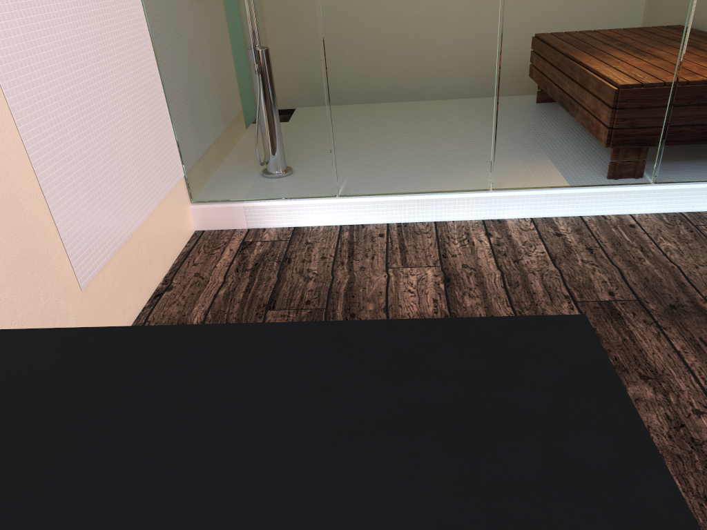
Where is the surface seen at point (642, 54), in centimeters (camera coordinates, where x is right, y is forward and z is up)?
(112, 236, 91)

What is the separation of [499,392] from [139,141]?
6.84 feet

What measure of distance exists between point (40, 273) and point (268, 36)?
4.37 feet

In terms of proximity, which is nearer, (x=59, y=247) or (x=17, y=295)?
(x=17, y=295)

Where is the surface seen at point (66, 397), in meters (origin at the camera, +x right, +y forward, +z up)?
(-0.24, 0.52, -0.09)

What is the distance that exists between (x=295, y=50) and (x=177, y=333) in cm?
208

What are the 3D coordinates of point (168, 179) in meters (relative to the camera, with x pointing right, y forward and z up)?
(-0.77, 2.53, 0.45)

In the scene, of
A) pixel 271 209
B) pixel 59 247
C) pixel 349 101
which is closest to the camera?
pixel 59 247

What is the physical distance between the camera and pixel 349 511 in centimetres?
40

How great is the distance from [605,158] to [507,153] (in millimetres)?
416

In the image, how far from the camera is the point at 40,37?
65.4 inches

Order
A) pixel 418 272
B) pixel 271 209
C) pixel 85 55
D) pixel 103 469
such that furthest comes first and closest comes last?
pixel 271 209 → pixel 418 272 → pixel 85 55 → pixel 103 469

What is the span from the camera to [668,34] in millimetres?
2322

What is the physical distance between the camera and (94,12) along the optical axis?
1.98 m

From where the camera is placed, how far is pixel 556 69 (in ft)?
7.90

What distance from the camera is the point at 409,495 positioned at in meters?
0.41

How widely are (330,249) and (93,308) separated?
1.01 m

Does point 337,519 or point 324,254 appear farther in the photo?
point 324,254

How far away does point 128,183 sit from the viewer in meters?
2.15

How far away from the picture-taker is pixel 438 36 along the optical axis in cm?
237

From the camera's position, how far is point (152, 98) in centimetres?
240

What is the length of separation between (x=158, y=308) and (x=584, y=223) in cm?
179

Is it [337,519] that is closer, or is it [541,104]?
[337,519]
